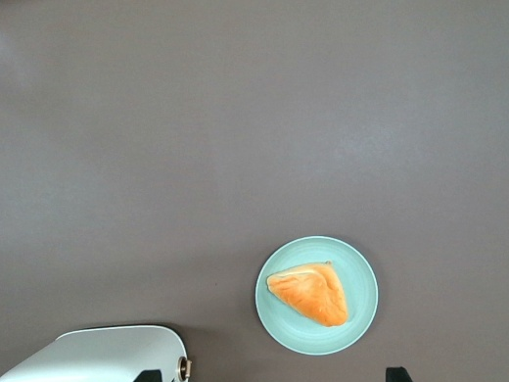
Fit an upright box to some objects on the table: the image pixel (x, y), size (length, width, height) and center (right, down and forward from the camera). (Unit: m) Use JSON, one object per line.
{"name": "light blue plate", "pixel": [297, 333], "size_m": [0.198, 0.195, 0.015], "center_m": [0.103, 0.173, 0.606]}

